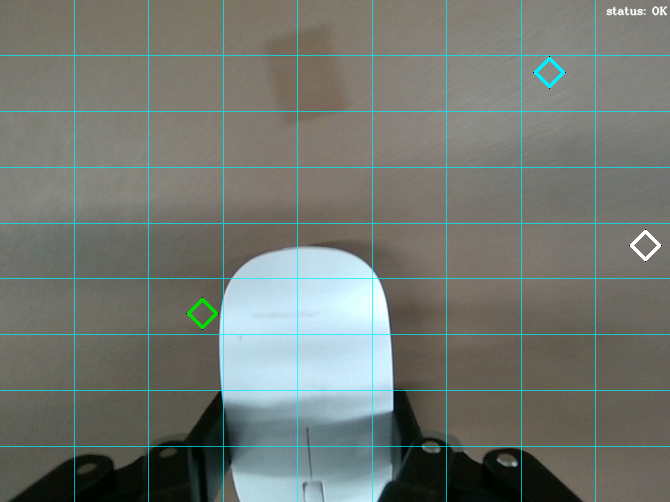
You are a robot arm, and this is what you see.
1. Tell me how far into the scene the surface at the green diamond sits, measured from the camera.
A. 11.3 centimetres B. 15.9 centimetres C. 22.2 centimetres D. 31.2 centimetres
B.
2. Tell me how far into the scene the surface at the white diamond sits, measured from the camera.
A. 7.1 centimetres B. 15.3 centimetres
B.
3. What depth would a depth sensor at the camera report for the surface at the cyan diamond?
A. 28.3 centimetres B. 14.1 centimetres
B.
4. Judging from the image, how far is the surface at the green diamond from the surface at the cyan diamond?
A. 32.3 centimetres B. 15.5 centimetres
B.
